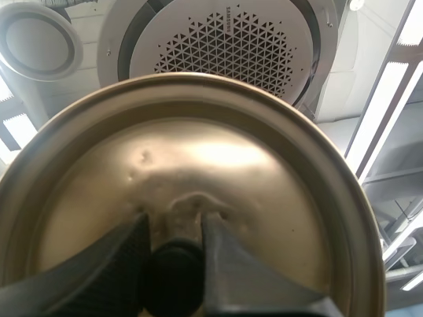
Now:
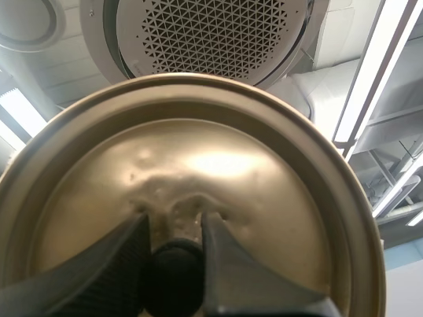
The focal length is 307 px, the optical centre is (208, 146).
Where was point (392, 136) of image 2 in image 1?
[388, 195]
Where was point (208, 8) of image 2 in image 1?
[219, 58]
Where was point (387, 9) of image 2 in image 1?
[386, 74]
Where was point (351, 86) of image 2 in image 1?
[351, 140]
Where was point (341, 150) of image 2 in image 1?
hidden
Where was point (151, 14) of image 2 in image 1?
[164, 59]
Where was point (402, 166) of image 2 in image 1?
[398, 226]
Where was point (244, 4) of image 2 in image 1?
[253, 58]
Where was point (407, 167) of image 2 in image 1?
[403, 227]
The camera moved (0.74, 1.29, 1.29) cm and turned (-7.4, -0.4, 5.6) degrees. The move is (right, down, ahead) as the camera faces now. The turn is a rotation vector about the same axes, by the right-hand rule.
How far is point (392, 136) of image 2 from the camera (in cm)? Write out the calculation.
Same point in image 1: (388, 195)
Lens distortion: small
Corrected for the turn = (388, 195) rotated by (7.4, 0.4, -5.6) degrees = (391, 137)
Shift in x = 391 - 392 = -1 px, too small to triangulate
Depth ~ 206.2 cm
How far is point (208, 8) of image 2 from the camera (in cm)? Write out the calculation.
Same point in image 1: (219, 58)
Lens distortion: small
Corrected for the turn = (219, 58) rotated by (7.4, 0.4, -5.6) degrees = (211, 12)
Shift in y = 12 - 8 = 4 px, too small to triangulate
Depth ~ 101.6 cm
